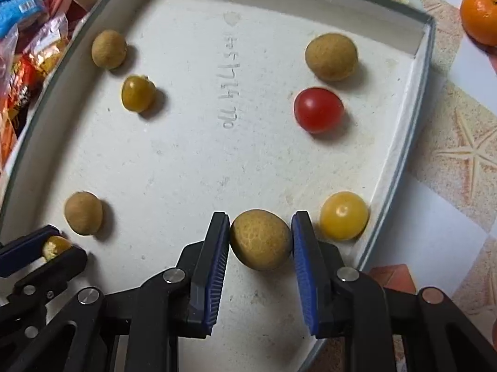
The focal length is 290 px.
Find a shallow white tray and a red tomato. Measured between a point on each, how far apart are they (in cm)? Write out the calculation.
Shallow white tray: at (419, 91), depth ≈ 10.9 cm
Red tomato: at (318, 109), depth ≈ 12.7 cm
Offset across the image ≈ 4.4 cm
Depth offset = 12.7 - 10.9 = 1.8 cm
Distance = √(offset across the image² + depth offset²) = √(4.4² + 1.8²) = 4.8 cm
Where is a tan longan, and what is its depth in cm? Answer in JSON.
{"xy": [260, 239], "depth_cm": 10.8}
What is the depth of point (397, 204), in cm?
13.0
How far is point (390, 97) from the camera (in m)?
0.141
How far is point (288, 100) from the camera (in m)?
0.150
